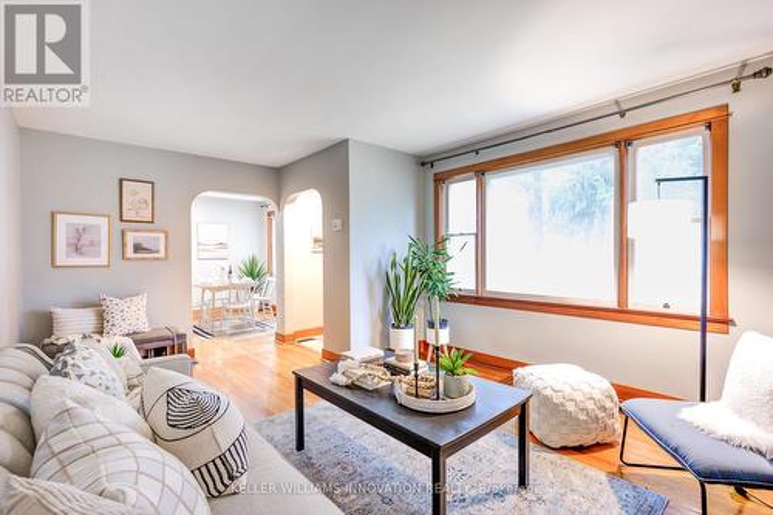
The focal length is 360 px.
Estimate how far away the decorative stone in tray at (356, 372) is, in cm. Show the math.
Edge pixels: (333, 372), (391, 381)
True size ≈ 32.5 cm
Size in the image = √((391 - 333)² + (381 - 372)²) = 59 px
Depth = focal length × true size / size in the image = 360 × 32.5 / 59 = 198.3 cm
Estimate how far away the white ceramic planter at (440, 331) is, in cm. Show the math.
Edge pixels: (441, 318), (441, 345)
True size ≈ 29.6 cm
Size in the image = 345 - 318 = 27 px
Depth = focal length × true size / size in the image = 360 × 29.6 / 27 = 394.7 cm
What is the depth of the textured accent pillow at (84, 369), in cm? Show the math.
Edge pixels: (52, 362), (128, 389)
True size ≈ 31.1 cm
Size in the image = √((128 - 52)² + (389 - 362)²) = 81 px
Depth = focal length × true size / size in the image = 360 × 31.1 / 81 = 138.2 cm
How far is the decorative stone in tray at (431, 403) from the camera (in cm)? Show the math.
Edge pixels: (393, 393), (475, 401)
True size ≈ 38.2 cm
Size in the image = √((475 - 393)² + (401 - 393)²) = 82 px
Depth = focal length × true size / size in the image = 360 × 38.2 / 82 = 167.7 cm
